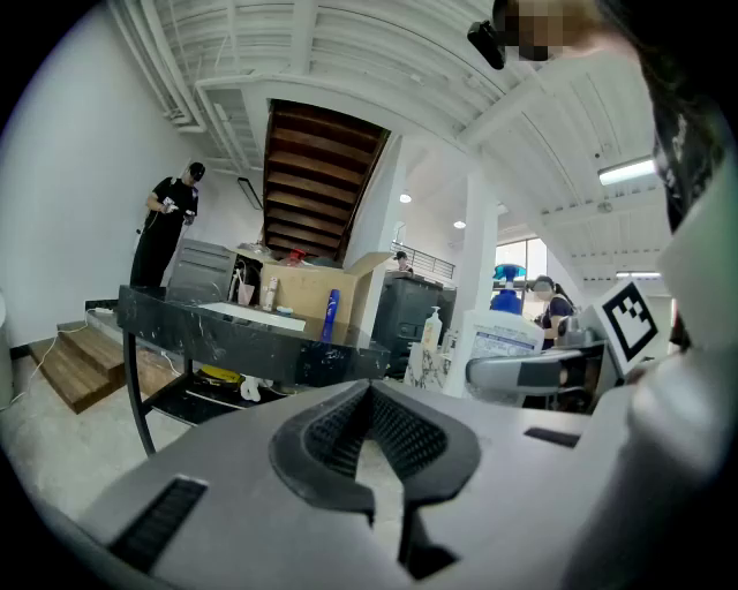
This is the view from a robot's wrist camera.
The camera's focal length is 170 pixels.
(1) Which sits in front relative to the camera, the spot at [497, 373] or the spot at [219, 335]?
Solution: The spot at [497, 373]
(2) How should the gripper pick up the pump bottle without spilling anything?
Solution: Grip its body gently, keeping it upright.
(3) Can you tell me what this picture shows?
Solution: A fisheye view past a black gripper shows a white-walled room with a dark table holding a cardboard box and other items, pump bottles to the right, a wooden staircase overhead and several people around.
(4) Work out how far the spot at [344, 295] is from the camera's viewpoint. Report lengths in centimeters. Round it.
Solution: About 98cm
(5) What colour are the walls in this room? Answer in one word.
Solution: White
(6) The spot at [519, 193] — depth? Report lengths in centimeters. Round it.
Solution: About 172cm
